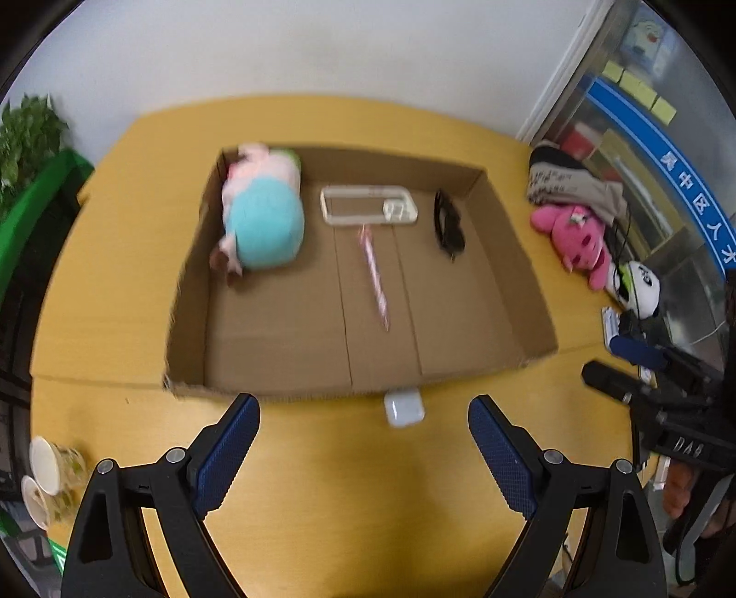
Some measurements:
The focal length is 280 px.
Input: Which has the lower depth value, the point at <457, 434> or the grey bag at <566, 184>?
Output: The nearer one is the point at <457, 434>.
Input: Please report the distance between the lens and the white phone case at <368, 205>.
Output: The depth is 42.3 cm.
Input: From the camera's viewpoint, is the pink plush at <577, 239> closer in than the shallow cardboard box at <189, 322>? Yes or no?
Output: no
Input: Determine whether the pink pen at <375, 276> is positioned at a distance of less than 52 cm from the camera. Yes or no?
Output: yes
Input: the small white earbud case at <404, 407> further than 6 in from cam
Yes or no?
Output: yes
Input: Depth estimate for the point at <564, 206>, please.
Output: About 52.8 cm from the camera.
